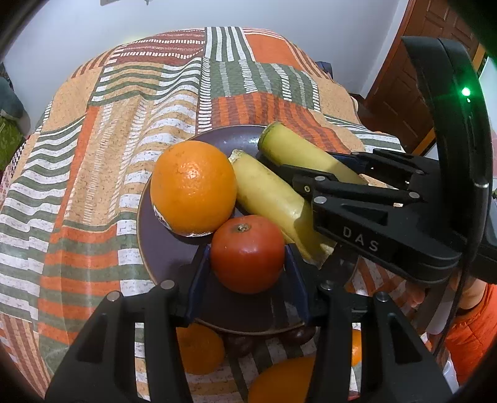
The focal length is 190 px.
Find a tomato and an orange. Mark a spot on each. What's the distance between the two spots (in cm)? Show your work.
Tomato: at (248, 254), depth ≈ 9.5 cm
Orange: at (193, 187), depth ≈ 10.6 cm
Gap in the image plane ≈ 4.7 cm
Depth gap = 10.6 − 9.5 = 1.1 cm
Straight-line distance = √(gap in the image plane² + depth gap²) = √(4.7² + 1.1²) = 4.8 cm
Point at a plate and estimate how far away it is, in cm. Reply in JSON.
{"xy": [155, 248], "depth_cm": 12.5}
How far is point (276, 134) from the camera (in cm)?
15.9
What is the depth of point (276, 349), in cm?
10.4
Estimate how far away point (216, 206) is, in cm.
11.4
